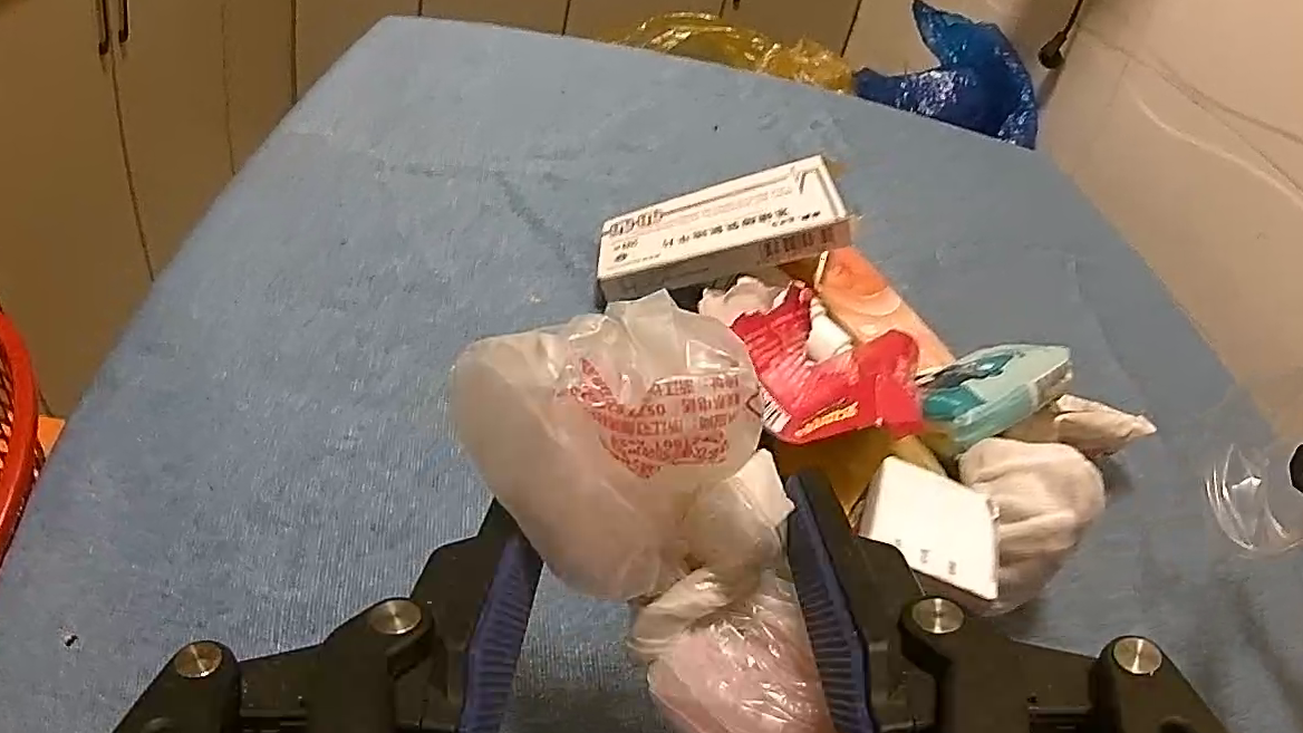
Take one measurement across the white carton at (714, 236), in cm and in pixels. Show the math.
Physical span ≈ 11.2 cm
Edges: (596, 271), (842, 199)
Span in pixels = sqrt((842 - 596)^2 + (271 - 199)^2) = 256 px
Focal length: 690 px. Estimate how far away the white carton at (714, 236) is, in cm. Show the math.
Depth = focal length * physical span / span in pixels = 690 * 11.2 / 256 = 30.2 cm
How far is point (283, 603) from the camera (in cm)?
16.1
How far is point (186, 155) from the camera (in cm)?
111.2
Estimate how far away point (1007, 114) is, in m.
0.88
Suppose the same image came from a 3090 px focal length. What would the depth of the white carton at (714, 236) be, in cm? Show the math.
Depth = focal length * physical span / span in pixels = 3090 * 11.2 / 256 = 135.2 cm
